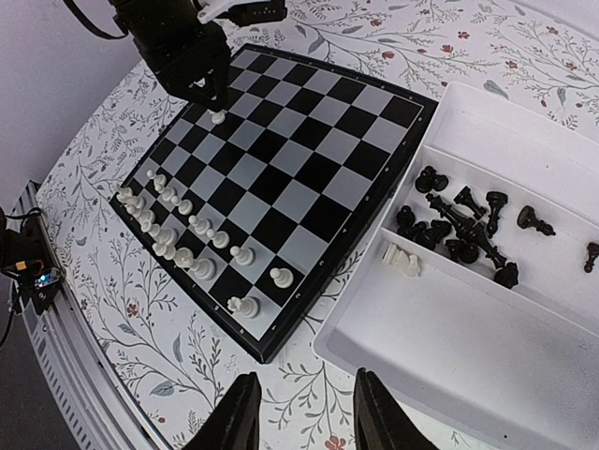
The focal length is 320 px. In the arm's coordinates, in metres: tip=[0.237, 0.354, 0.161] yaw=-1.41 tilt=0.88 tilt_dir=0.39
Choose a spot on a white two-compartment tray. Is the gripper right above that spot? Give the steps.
White two-compartment tray: at (498, 361)
Spot straight below the gripper: (358, 365)
Offset right in the picture ≈ 0.110 m
Offset up in the picture ≈ -0.011 m
Picture right, in the arm's axes = (cos(yaw), sin(yaw)) = (cos(-1.41), sin(-1.41)) = (0.160, -0.987)
Picture up, in the arm's axes = (-sin(yaw), cos(yaw)) = (0.987, 0.160)
Move = offset right · picture right + offset up · picture up = 0.110 · (0.160, -0.987) + (-0.011) · (0.987, 0.160) = (0.007, -0.110) m
Target = tip + move = (0.237, 0.354) + (0.007, -0.110) = (0.244, 0.244) m
Length of the move = √(0.007² + (-0.110)²) = 0.110 m
Lined up (within 0.02 m)? 0.110 ≥ 0.02, so no
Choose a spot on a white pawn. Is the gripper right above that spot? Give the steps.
White pawn: at (244, 255)
Spot straight below the gripper: (358, 365)
Offset right in the picture ≈ -0.084 m
Offset up in the picture ≈ 0.092 m
Picture right, in the arm's axes = (cos(yaw), sin(yaw)) = (cos(-1.41), sin(-1.41)) = (0.160, -0.987)
Picture up, in the arm's axes = (-sin(yaw), cos(yaw)) = (0.987, 0.160)
Move = offset right · picture right + offset up · picture up = -0.084 · (0.160, -0.987) + 0.092 · (0.987, 0.160) = (0.077, 0.098) m
Target = tip + move = (0.237, 0.354) + (0.077, 0.098) = (0.314, 0.452) m
Length of the move = √(0.077² + 0.098²) = 0.125 m
Lined up (within 0.02 m)? 0.125 ≥ 0.02, so no
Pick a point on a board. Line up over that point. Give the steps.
Board: at (316, 140)
Spot straight below the gripper: (358, 365)
Offset right in the picture ≈ -0.020 m
Offset up in the picture ≈ 0.199 m
Picture right, in the arm's axes = (cos(yaw), sin(yaw)) = (cos(-1.41), sin(-1.41)) = (0.160, -0.987)
Picture up, in the arm's axes = (-sin(yaw), cos(yaw)) = (0.987, 0.160)
Move = offset right · picture right + offset up · picture up = -0.020 · (0.160, -0.987) + 0.199 · (0.987, 0.160) = (0.193, 0.052) m
Target = tip + move = (0.237, 0.354) + (0.193, 0.052) = (0.430, 0.406) m
Length of the move = √(0.193² + 0.052²) = 0.200 m
Already lined up (within 0.02 m)? 0.200 ≥ 0.02, so no
